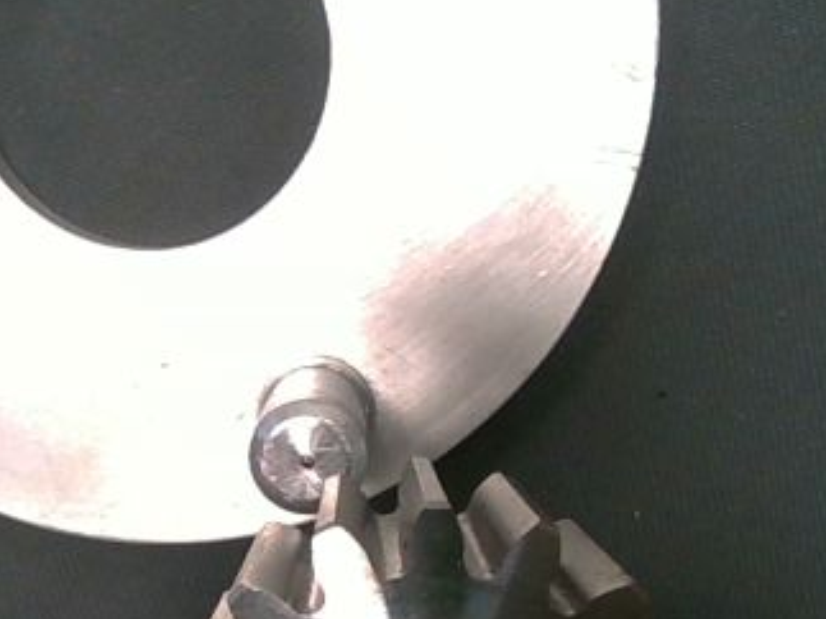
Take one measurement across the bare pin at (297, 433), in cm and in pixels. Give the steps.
Real size ≈ 1.3 cm
Edges: (256, 425), (367, 448)
Size in the image = √((367 − 256)² + (448 − 425)²) = 113 px
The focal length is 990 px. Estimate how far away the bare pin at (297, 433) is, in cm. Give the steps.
Depth = focal length × real size ÷ size in the image = 990 × 1.3 ÷ 113 = 11.4 cm
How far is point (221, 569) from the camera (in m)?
0.15
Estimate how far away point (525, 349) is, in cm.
13.9
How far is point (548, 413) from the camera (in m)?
0.15
